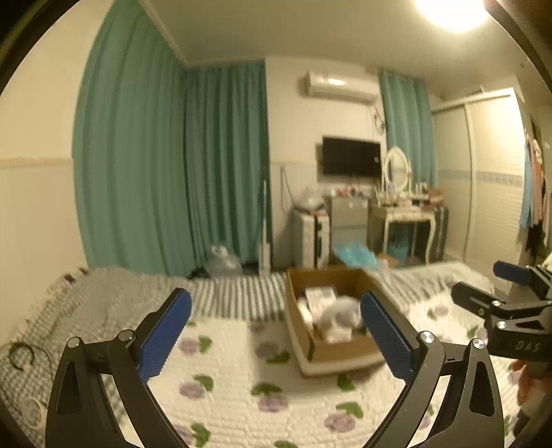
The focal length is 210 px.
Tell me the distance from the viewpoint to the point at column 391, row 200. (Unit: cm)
Approx. 198.8 cm.

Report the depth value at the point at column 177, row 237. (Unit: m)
Approx. 1.794 m.

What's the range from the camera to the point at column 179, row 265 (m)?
Approx. 1.784 m.

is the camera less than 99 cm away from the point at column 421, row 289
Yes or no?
Yes.

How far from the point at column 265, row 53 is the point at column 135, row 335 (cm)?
Approx. 264.5 cm.

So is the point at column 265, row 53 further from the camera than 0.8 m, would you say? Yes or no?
Yes.

